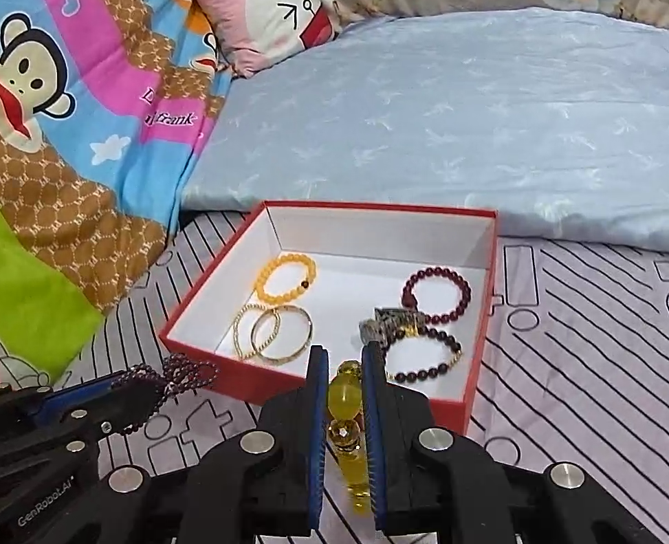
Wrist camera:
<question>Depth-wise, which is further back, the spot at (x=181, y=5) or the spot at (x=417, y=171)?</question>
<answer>The spot at (x=181, y=5).</answer>
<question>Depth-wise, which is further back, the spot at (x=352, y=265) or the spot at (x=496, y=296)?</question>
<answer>The spot at (x=352, y=265).</answer>
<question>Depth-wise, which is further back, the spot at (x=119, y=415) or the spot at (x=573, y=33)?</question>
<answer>The spot at (x=573, y=33).</answer>
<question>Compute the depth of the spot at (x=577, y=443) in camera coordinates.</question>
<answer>23.6 cm.</answer>
